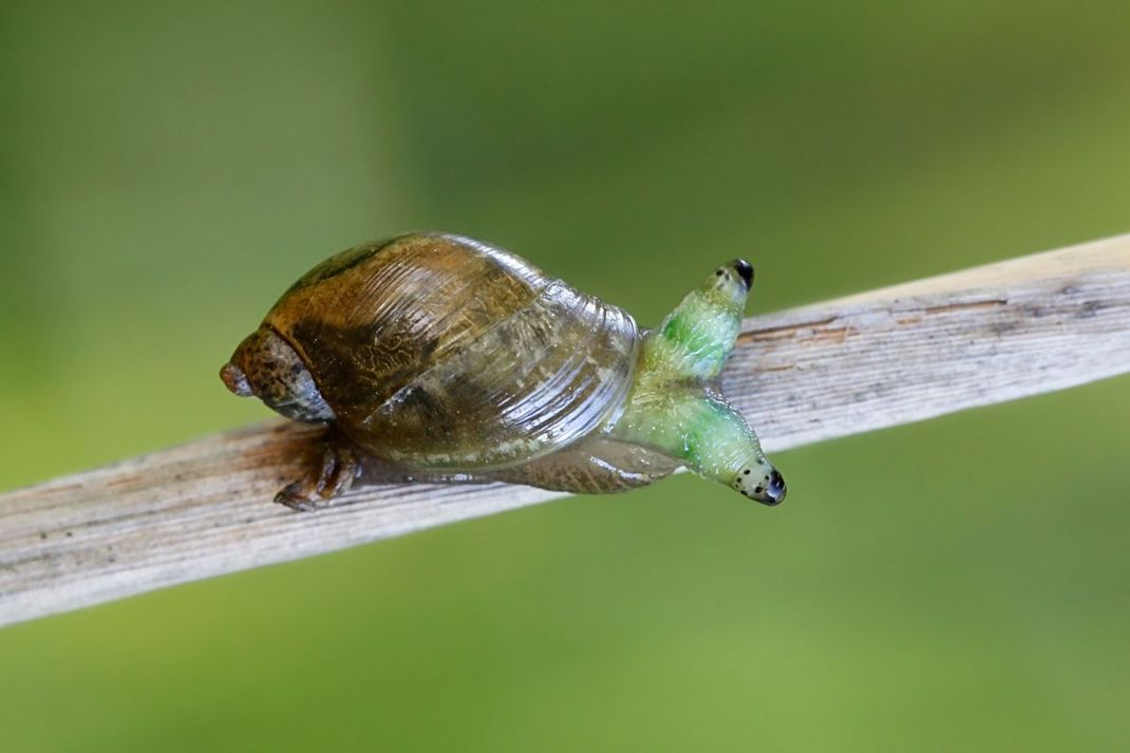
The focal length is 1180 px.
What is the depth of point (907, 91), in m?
0.054
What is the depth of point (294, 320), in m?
0.037
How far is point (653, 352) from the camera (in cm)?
3.9
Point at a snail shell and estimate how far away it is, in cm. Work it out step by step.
Pixel: (453, 353)
Edge pixels: (263, 325), (629, 380)
Size in pixels = sqrt((629 - 263)**2 + (380 - 325)**2) = 370 px
True size ~ 1.1 cm
Depth = focal length * true size / size in pixels = 1180 * 1.1 / 370 = 3.5 cm
